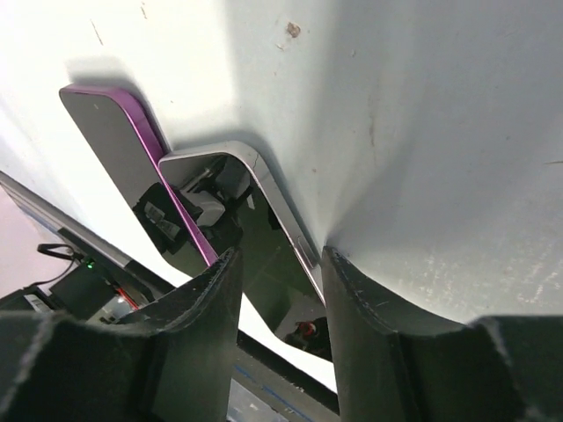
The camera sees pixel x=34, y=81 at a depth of 0.22 m.
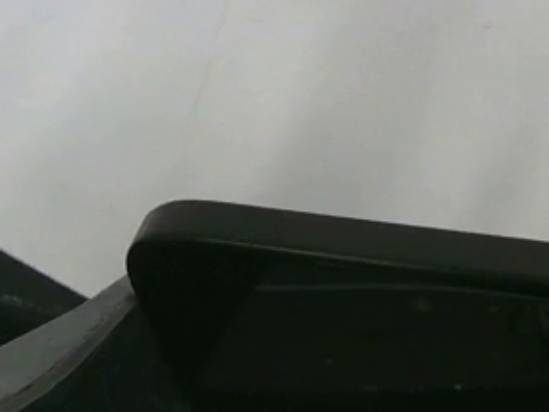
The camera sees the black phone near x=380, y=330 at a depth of 0.11 m.
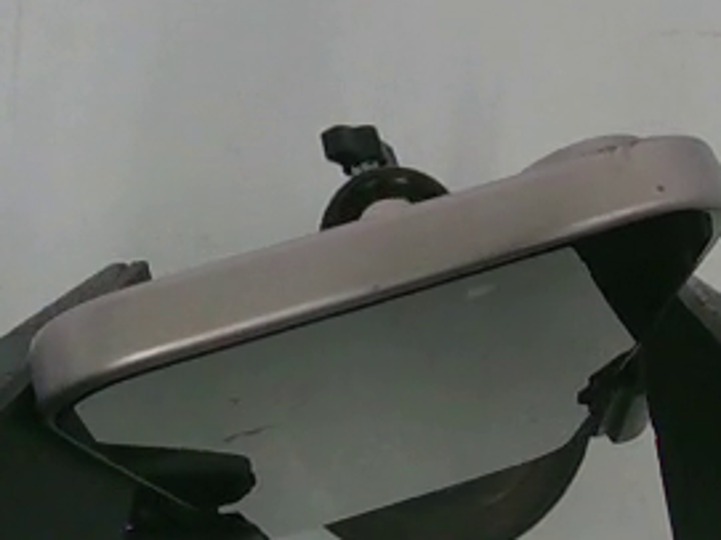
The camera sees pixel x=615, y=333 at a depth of 0.13 m.
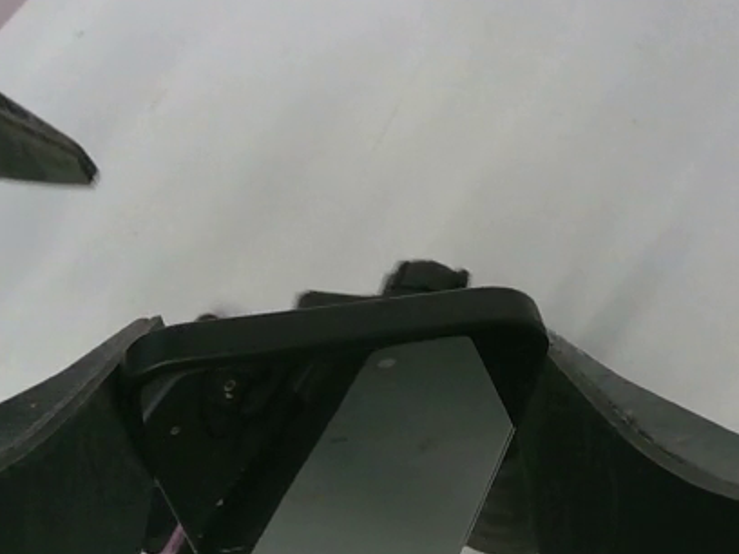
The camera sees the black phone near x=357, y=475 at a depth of 0.14 m.
